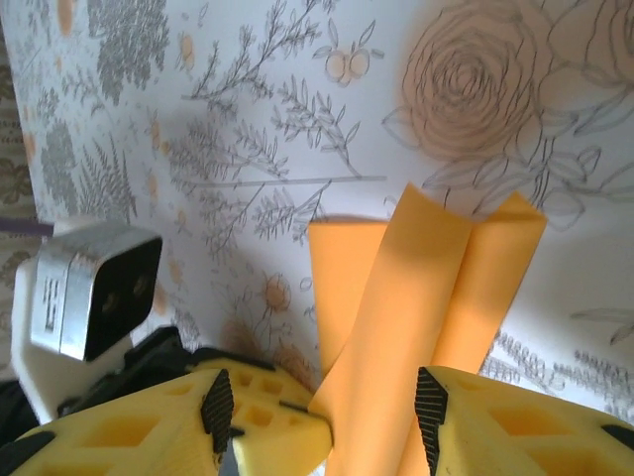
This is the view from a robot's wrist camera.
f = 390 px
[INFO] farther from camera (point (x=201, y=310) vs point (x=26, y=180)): point (x=26, y=180)
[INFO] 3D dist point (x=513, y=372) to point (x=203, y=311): 17.7 cm
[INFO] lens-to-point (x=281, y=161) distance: 16.1 cm
